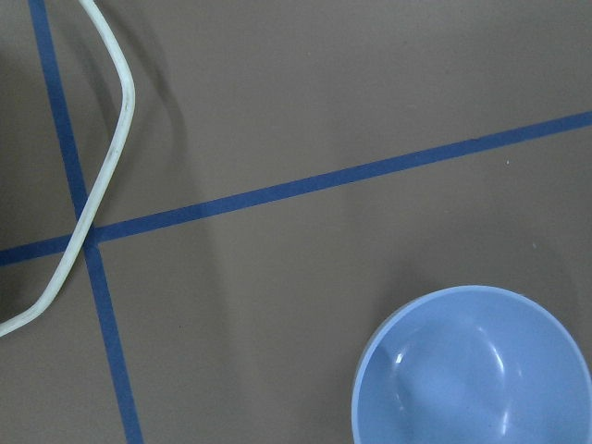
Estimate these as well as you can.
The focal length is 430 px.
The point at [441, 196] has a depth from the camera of 295 mm.
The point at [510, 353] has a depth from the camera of 267 mm.
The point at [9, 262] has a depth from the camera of 270 mm.
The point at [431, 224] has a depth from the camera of 293 mm.
